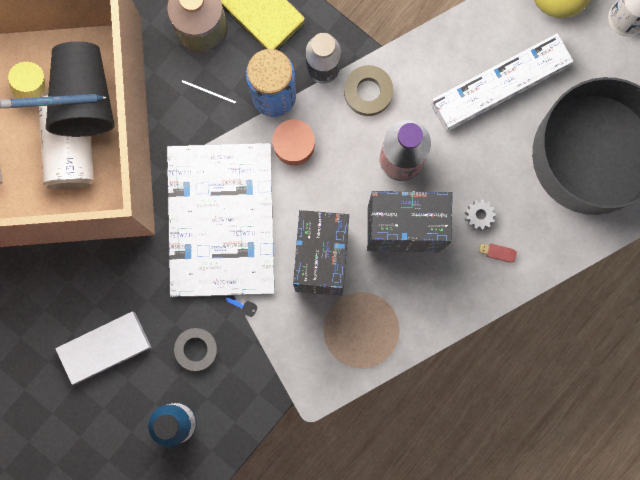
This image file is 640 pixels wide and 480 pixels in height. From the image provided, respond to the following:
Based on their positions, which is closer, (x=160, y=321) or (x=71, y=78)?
(x=71, y=78)

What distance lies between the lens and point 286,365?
1755 millimetres

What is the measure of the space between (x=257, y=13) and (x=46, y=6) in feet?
0.916

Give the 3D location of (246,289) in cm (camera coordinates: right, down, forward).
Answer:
(-9.8, 6.6, 175.1)

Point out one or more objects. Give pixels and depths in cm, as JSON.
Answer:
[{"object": "box", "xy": [409, 221], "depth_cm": 162.1}, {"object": "pen", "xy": [49, 101], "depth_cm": 161.2}]

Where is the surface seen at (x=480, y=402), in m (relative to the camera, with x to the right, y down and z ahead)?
(0.290, 0.293, 2.379)

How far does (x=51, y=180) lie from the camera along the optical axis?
171.5 centimetres

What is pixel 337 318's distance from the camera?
5.765 feet

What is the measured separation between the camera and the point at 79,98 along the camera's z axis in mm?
1632

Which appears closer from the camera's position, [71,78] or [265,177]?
[71,78]

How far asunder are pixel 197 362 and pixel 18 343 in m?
0.243

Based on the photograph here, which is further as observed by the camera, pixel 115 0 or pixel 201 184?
pixel 201 184

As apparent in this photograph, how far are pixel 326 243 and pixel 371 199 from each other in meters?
0.082

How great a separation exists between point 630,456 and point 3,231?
4.191ft

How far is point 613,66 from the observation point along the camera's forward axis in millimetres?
1794

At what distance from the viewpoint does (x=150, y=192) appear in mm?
1758

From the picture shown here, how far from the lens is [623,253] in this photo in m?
2.405

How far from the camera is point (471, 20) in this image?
70.89 inches
